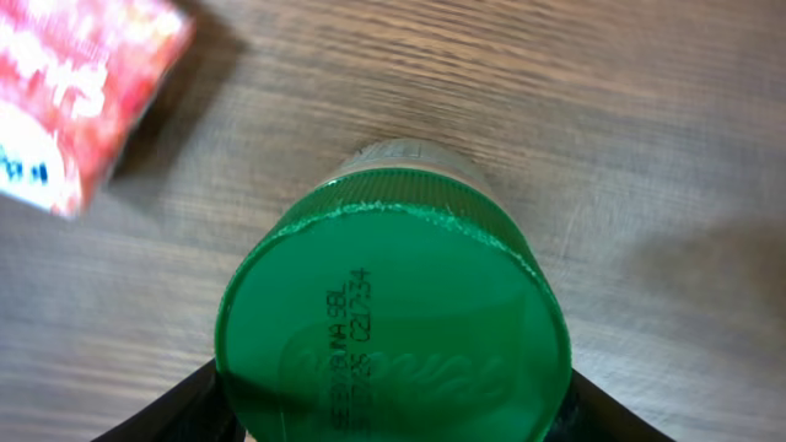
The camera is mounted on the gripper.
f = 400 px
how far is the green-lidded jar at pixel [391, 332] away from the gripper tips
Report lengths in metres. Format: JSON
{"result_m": 0.030}
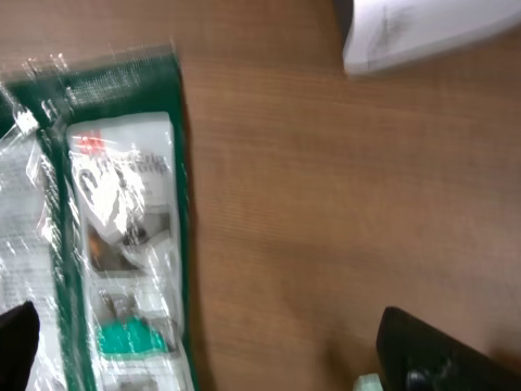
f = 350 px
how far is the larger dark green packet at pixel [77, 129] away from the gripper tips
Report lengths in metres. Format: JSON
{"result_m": 0.155}
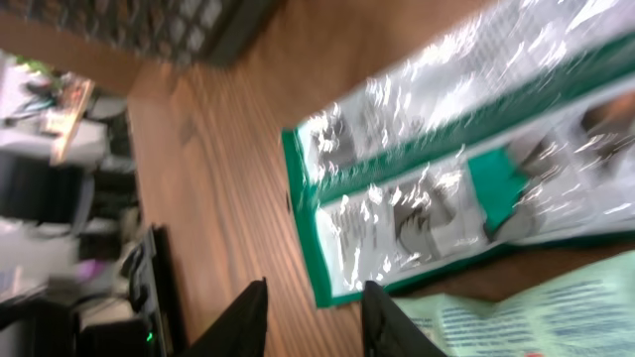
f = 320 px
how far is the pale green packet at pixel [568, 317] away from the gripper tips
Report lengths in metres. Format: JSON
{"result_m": 0.104}
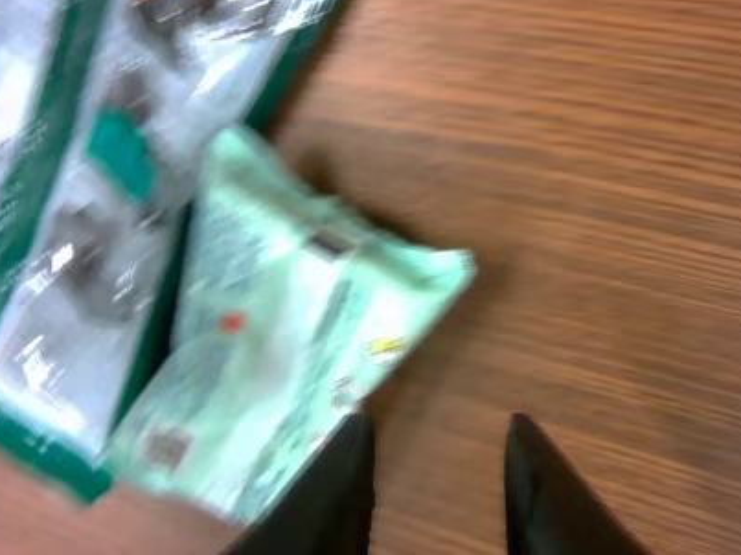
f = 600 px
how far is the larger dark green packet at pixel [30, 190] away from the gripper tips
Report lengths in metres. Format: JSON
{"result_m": 0.188}
